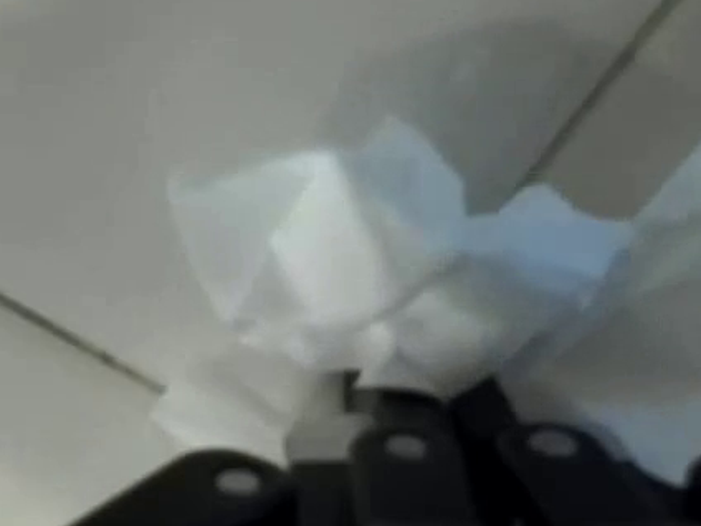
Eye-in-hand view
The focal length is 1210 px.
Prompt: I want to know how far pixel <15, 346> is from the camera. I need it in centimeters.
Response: About 17.4 centimeters from the camera.

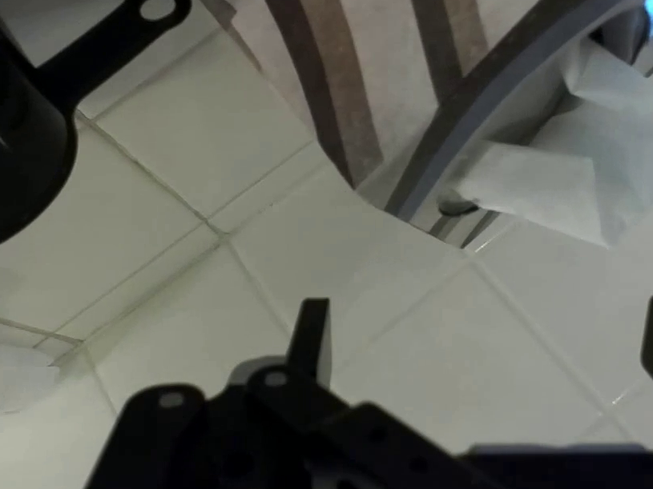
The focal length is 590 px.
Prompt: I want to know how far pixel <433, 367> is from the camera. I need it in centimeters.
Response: About 33.5 centimeters from the camera.

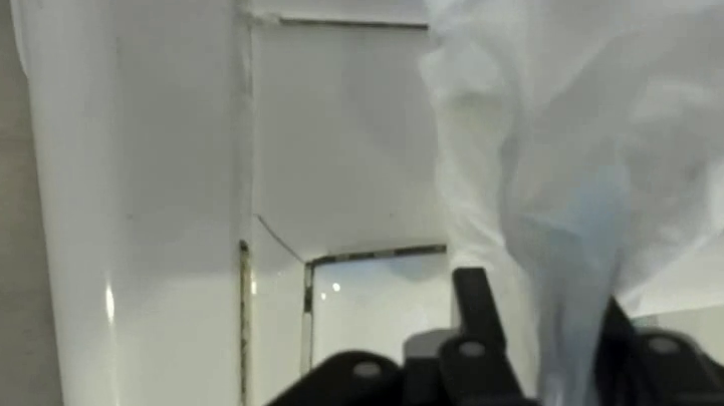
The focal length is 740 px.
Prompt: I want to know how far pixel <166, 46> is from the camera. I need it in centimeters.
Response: About 15.5 centimeters from the camera.

